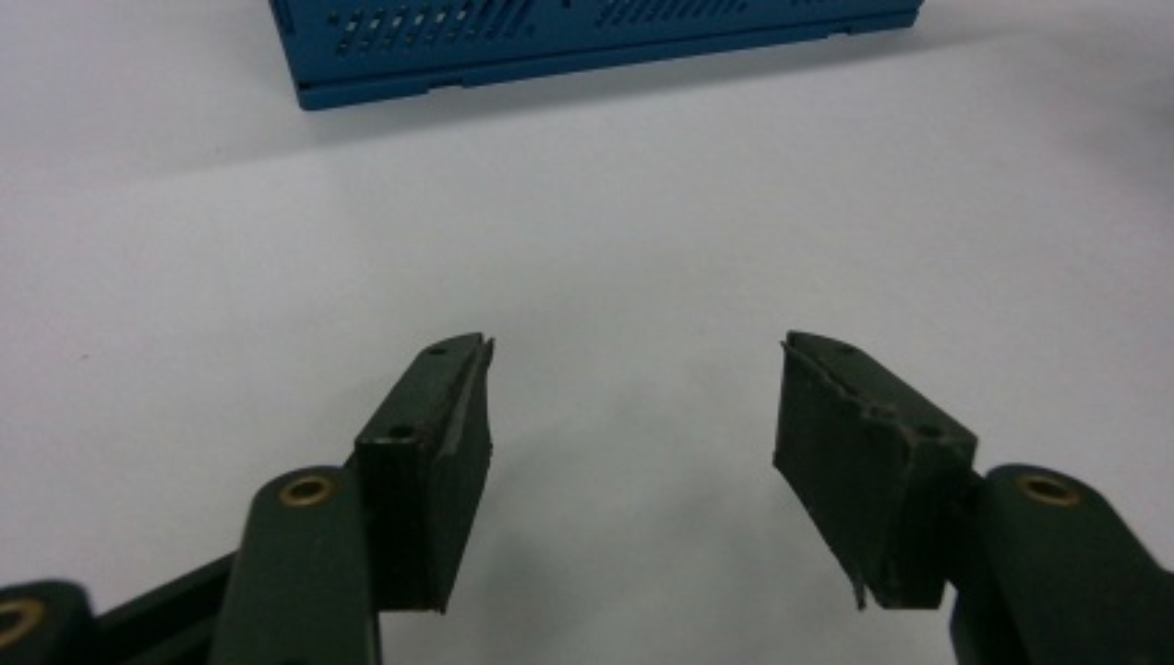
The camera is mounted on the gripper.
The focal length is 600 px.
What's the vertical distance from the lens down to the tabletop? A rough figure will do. roughly 11 cm
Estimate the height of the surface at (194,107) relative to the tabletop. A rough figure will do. roughly 0 cm
